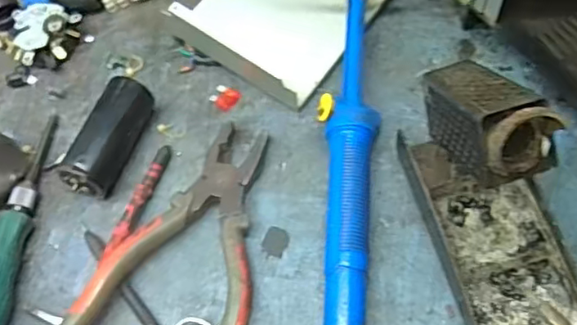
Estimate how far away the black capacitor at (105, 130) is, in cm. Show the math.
Opposite edges: (137, 80), (75, 191)
Physical size ≈ 8.8 cm
Size in pixels = √((137 - 75)² + (191 - 80)²) = 127 px
Focal length ≈ 610 px
Depth = focal length · physical size / size in pixels = 610 · 8.8 / 127 = 42.3 cm
